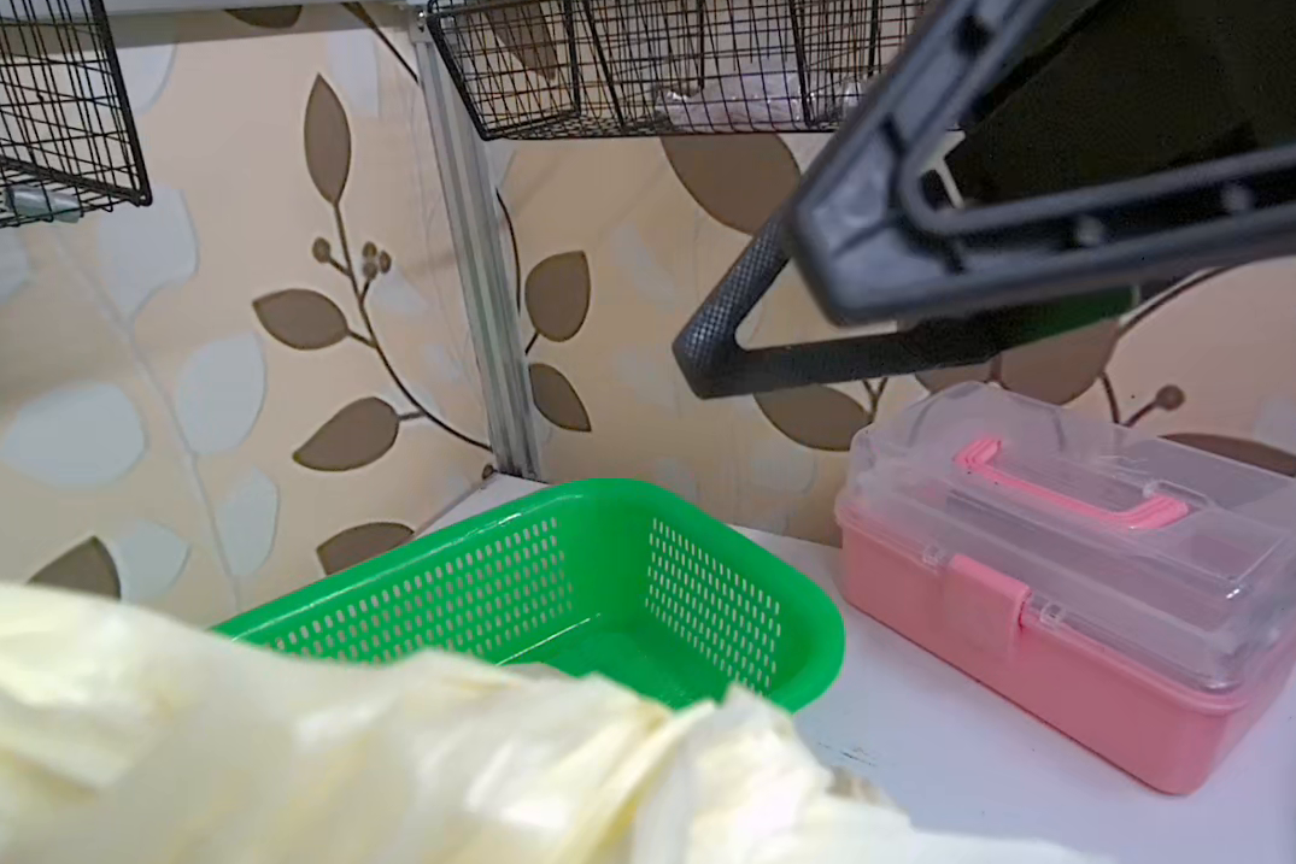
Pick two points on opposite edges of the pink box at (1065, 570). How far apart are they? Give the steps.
Actual size ≈ 17.4 cm
Endpoints: (994, 688), (1149, 435)
Size in pixels = √((1149 - 994)² + (688 - 435)²) = 297 px
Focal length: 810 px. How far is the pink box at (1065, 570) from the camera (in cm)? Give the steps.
Depth = focal length × actual size / size in pixels = 810 × 17.4 / 297 = 47.5 cm
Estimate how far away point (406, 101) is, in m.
0.687
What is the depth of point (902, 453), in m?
0.545
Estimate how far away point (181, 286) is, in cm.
54.9
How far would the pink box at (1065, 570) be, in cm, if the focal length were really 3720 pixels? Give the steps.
Depth = focal length × actual size / size in pixels = 3720 × 17.4 / 297 = 217.9 cm
